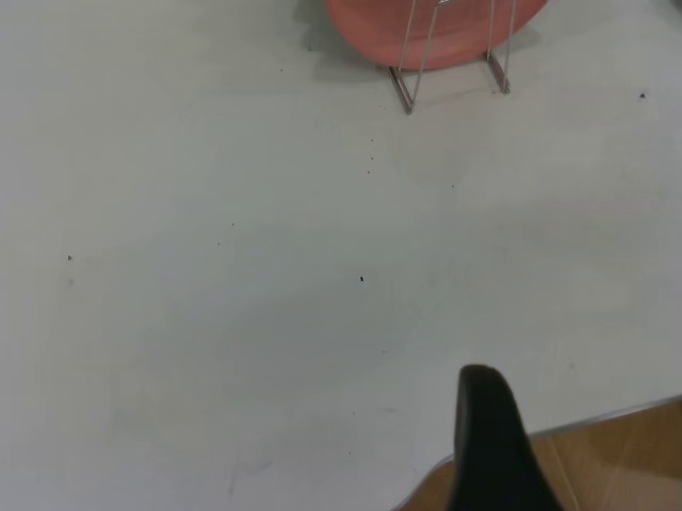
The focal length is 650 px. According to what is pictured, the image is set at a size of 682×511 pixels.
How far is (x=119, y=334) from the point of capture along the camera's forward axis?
0.40 metres

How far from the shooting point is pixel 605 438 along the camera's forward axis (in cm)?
35.1

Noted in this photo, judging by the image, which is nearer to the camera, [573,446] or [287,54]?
[573,446]

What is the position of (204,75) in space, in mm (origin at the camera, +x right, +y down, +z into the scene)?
(-112, -147, 511)

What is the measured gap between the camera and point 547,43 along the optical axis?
1.715 feet

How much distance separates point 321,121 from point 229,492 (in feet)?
0.88

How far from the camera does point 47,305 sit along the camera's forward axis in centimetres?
41.1

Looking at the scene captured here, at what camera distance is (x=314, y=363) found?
1.258 feet

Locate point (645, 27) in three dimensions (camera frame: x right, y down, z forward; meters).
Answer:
(0.238, -0.190, 0.529)

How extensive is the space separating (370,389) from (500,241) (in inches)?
5.19

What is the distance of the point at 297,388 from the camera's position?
375 millimetres

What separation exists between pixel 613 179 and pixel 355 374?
8.84 inches

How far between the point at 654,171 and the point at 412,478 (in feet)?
0.88

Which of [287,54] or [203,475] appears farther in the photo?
[287,54]

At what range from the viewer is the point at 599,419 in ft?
1.17

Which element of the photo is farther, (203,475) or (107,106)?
(107,106)

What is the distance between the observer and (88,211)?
1.469 feet
